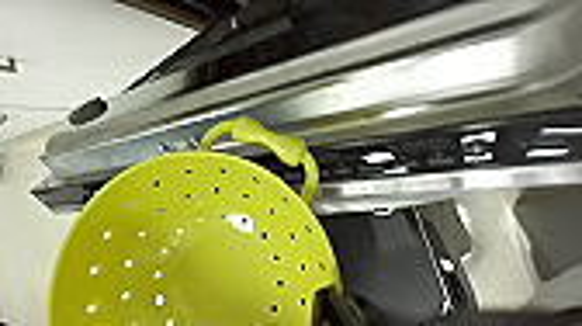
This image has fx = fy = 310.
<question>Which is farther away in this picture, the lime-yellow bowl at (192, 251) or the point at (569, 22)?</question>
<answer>the lime-yellow bowl at (192, 251)</answer>
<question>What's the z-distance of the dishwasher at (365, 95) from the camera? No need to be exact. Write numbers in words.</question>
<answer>twenty centimetres</answer>
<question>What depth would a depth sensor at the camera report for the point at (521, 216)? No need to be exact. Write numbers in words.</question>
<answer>seventy-six centimetres</answer>
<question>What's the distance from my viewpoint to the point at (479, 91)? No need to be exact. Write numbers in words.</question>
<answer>eighteen centimetres</answer>
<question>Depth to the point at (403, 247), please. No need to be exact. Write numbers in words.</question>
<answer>fifty-nine centimetres</answer>
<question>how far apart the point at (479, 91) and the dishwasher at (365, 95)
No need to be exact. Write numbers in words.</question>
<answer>seven centimetres</answer>
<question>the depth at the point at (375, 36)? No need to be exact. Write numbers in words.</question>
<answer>nineteen centimetres</answer>
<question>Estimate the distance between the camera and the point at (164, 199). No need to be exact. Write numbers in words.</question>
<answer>nineteen centimetres</answer>
